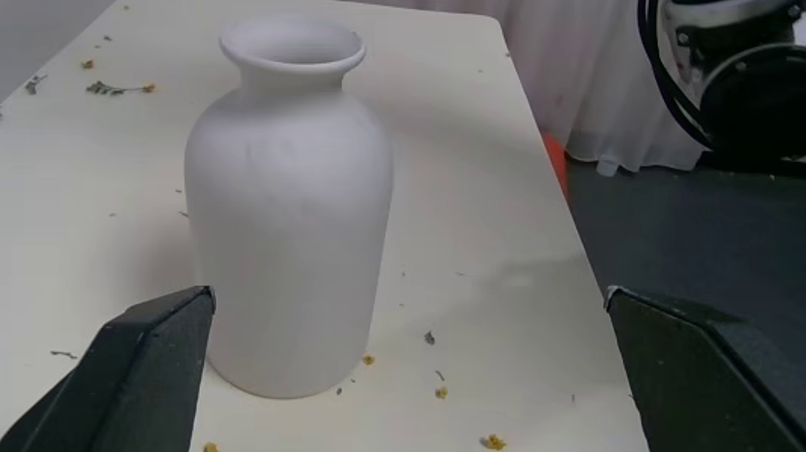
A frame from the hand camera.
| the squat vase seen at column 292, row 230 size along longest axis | 14 centimeters. |
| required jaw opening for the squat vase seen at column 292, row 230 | 7 centimeters. |
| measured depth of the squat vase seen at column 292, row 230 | 19 centimeters. |
